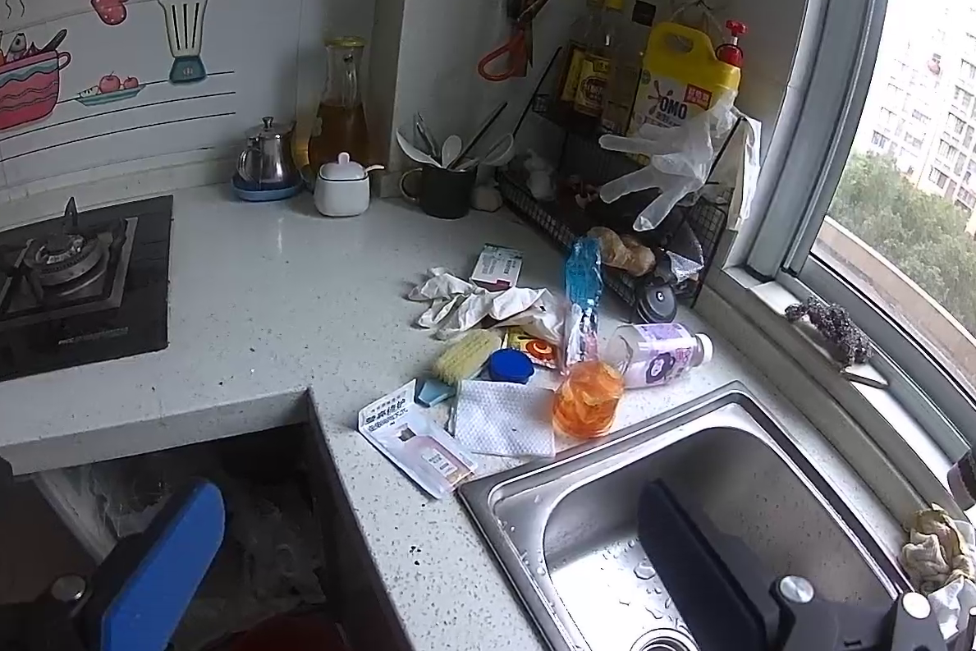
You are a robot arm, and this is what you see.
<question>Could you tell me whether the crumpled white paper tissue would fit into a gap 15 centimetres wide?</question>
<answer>yes</answer>
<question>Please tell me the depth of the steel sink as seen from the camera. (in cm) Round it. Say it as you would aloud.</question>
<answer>thirty-eight centimetres</answer>
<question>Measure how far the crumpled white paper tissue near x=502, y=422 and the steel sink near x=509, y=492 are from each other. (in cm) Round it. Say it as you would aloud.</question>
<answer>seven centimetres</answer>
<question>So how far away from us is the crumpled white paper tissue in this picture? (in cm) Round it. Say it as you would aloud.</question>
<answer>forty-four centimetres</answer>
